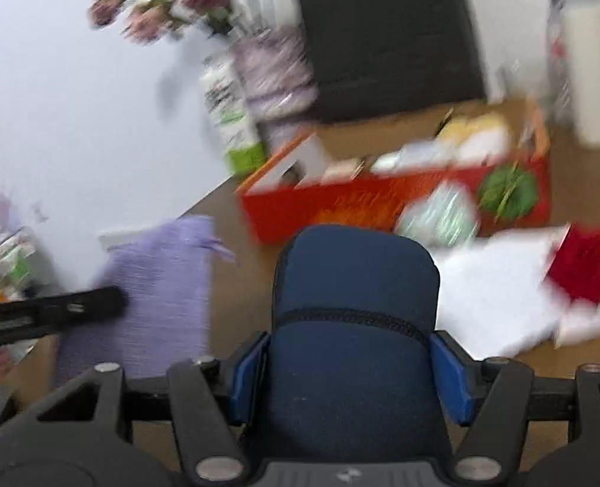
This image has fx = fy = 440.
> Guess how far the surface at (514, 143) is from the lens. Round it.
approx. 53 cm
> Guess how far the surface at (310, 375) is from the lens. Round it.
approx. 11 cm
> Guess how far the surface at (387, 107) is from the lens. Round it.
approx. 62 cm
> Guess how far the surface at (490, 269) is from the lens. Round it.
approx. 30 cm
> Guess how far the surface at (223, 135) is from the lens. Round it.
approx. 79 cm
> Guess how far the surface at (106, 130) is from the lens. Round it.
approx. 110 cm
